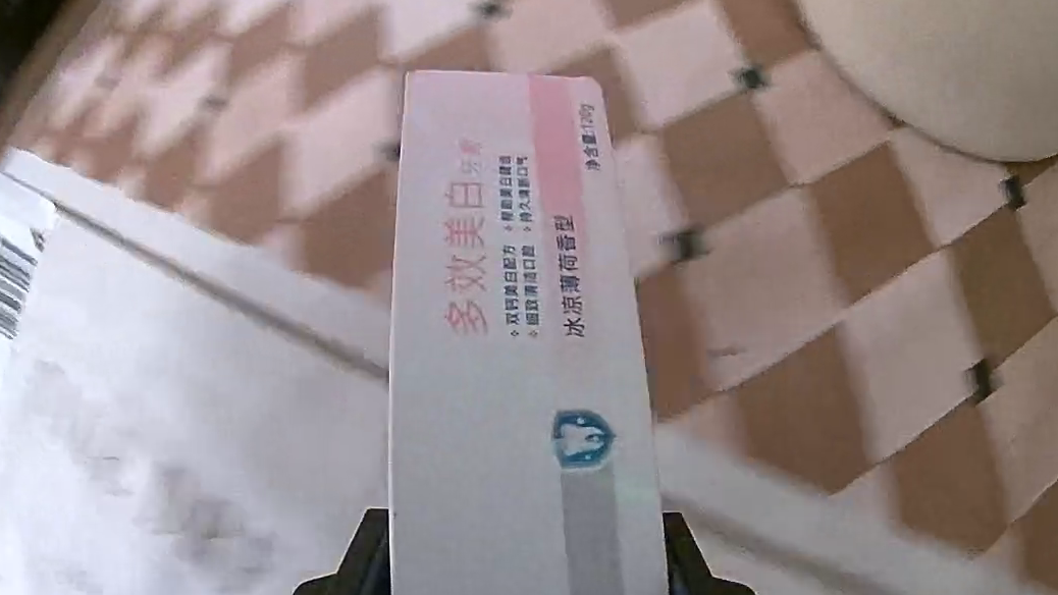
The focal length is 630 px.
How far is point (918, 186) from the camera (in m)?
0.220
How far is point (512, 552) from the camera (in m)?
0.103
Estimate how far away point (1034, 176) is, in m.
0.209
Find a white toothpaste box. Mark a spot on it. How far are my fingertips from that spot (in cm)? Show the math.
Where the fingertips would meet: at (533, 512), depth ≈ 12.9 cm
White toothpaste box: at (529, 582), depth ≈ 10.1 cm
Ahead = object depth - fingertip depth = 10.1 - 12.9 = -2.8 cm
Right of the fingertips ≈ -0.1 cm
Down from the fingertips ≈ 0.4 cm
Distance = √(ahead² + right² + down²) = √((-2.8)² + (-0.1)² + 0.4²) = 2.8 cm
